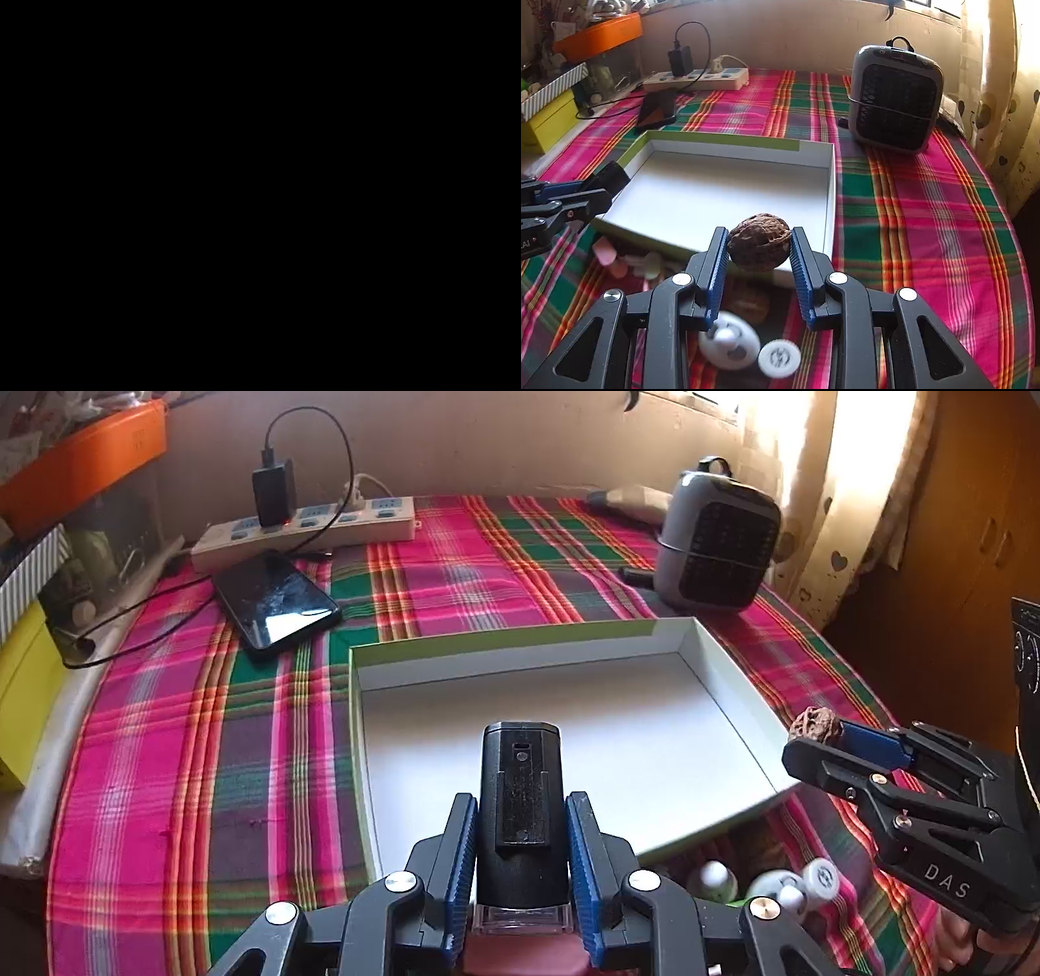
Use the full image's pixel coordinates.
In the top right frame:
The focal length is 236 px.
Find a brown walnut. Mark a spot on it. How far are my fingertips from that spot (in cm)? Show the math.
Where the fingertips would meet: pixel (759, 240), depth ≈ 12.9 cm
Brown walnut: pixel (759, 242), depth ≈ 10.1 cm
Ahead = object depth − fingertip depth = 10.1 − 12.9 = -2.8 cm
Right of the fingertips ≈ 0.0 cm
Down from the fingertips ≈ -0.7 cm
Straight-line distance = √(ahead² + right² + down²) = √((-2.8)² + 0.0² + (-0.7)²) = 2.9 cm
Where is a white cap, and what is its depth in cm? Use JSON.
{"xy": [779, 358], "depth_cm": 11.3}
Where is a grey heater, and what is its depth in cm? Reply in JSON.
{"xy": [896, 102], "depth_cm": 23.0}
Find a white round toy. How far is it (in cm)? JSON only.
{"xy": [730, 342], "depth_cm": 12.1}
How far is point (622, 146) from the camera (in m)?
0.33
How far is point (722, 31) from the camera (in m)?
0.53
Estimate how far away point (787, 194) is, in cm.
23.7
